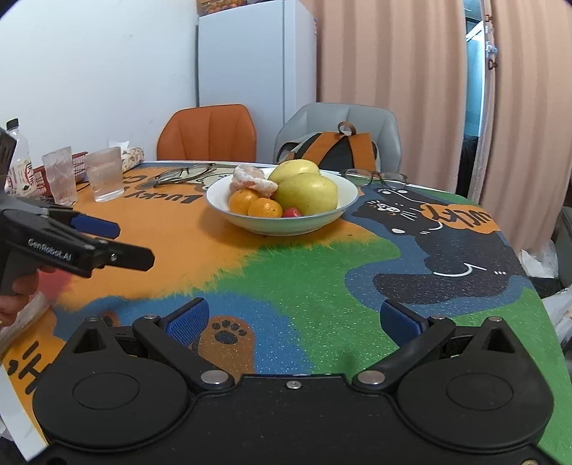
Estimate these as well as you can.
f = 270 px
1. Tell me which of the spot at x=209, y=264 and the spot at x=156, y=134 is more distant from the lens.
The spot at x=156, y=134, I'd say.
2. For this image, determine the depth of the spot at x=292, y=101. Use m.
1.105m from the camera.
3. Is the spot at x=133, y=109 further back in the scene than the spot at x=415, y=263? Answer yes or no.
yes
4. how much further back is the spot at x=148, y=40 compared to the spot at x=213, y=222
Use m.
That's about 0.464m.
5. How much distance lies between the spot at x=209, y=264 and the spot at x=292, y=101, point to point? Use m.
It's about 1.061m.
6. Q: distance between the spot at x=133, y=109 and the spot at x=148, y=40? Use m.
Approximately 0.345m.
